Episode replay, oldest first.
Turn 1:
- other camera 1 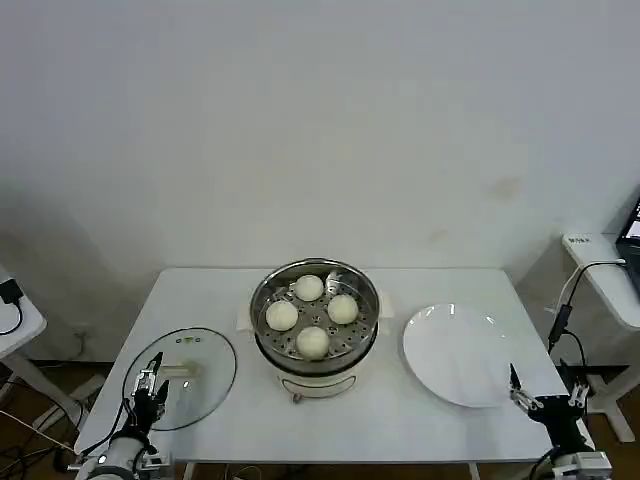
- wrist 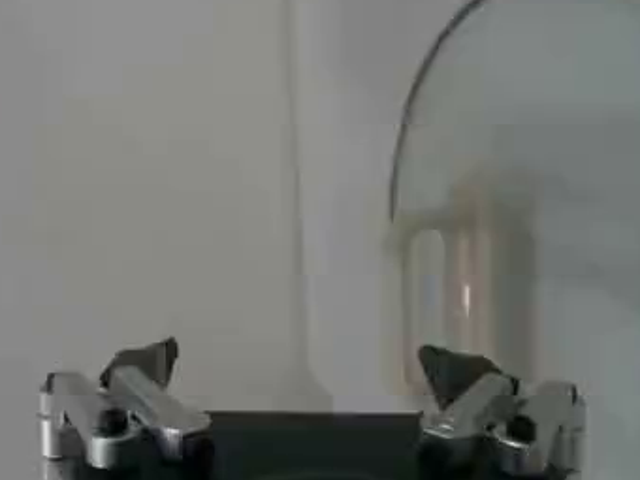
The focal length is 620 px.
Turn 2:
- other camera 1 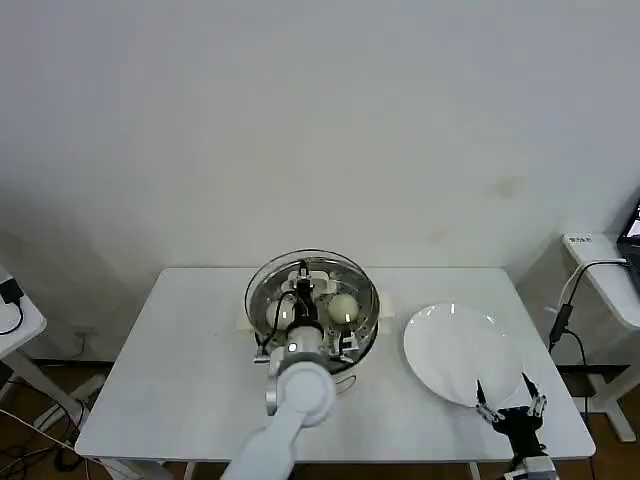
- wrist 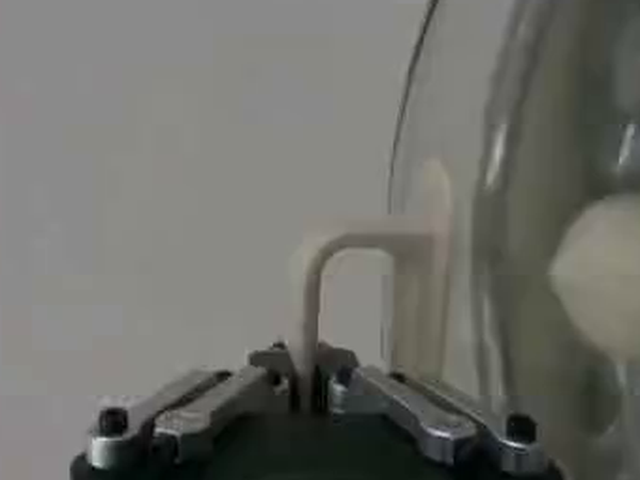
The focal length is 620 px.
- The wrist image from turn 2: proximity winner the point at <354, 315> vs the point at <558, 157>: point at <558, 157>
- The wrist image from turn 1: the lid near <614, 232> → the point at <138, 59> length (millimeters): 481
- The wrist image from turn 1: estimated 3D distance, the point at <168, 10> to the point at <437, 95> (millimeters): 347
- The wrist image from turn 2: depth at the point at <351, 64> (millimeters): 477
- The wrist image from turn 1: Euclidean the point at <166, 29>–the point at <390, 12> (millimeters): 280
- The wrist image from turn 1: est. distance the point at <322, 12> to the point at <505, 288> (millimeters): 335
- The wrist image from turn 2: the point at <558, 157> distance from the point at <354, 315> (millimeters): 248
